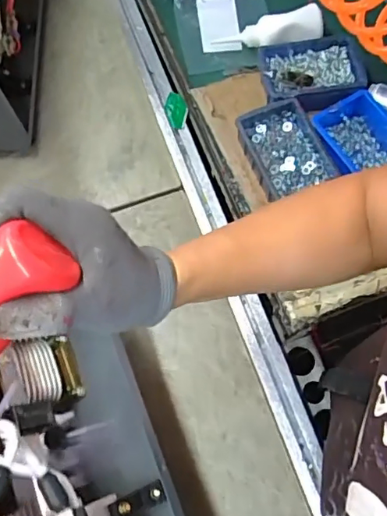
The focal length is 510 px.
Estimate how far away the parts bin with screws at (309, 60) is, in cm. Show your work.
Endpoints: (262, 75), (360, 59)
Actual span ~ 14.5 cm
Span in the image = sqrt((360 - 262)**2 + (75 - 59)**2) = 99 px
Depth = focal length * actual span / span in the image = 510 * 14.5 / 99 = 74.7 cm
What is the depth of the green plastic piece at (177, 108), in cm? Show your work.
Endpoints: (169, 92), (183, 127)
Actual span ~ 5.8 cm
Span in the image = sqrt((183 - 169)**2 + (127 - 92)**2) = 38 px
Depth = focal length * actual span / span in the image = 510 * 5.8 / 38 = 77.8 cm
